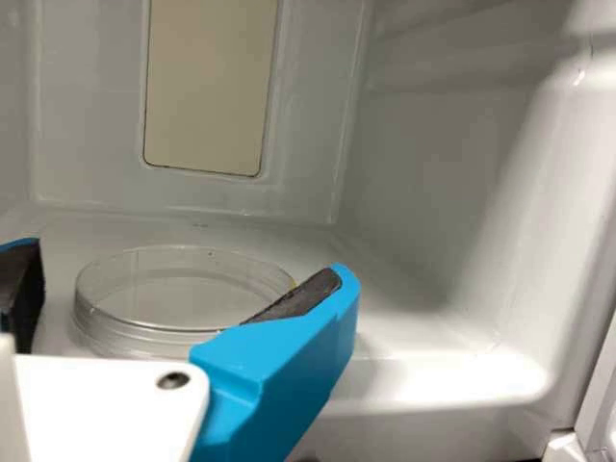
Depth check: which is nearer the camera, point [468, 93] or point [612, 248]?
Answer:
Point [612, 248]
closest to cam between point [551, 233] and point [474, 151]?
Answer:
Point [551, 233]
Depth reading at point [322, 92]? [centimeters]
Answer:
36.1 cm
